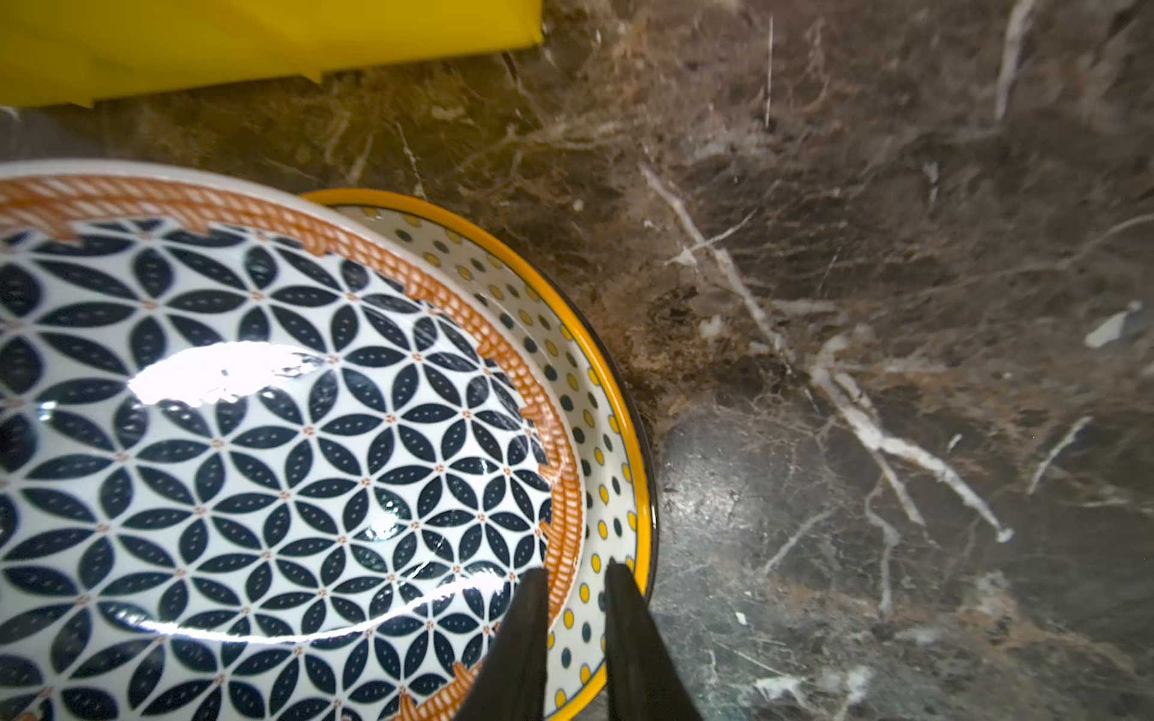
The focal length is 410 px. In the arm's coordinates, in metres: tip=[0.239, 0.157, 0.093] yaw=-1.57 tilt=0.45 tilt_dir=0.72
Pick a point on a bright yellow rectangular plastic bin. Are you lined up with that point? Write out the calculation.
Bright yellow rectangular plastic bin: at (170, 53)
Going straight down, the gripper lands at: (612, 500)
Gap right in the picture ≈ -0.182 m
Gap up in the picture ≈ 0.156 m
Picture right, in the arm's axes = (cos(yaw), sin(yaw)) = (cos(-1.57), sin(-1.57)) = (0.001, -1.000)
Picture up, in the arm's axes = (-sin(yaw), cos(yaw)) = (1.000, 0.001)
Move = gap right · picture right + gap up · picture up = -0.182 · (0.001, -1.000) + 0.156 · (1.000, 0.001) = (0.156, 0.182) m
Goal = tip + move = (0.239, 0.157) + (0.156, 0.182) = (0.395, 0.339) m
Distance to move = √(0.156² + 0.182²) = 0.240 m
Lined up (within 0.02 m)? 0.240 ≥ 0.02, so no
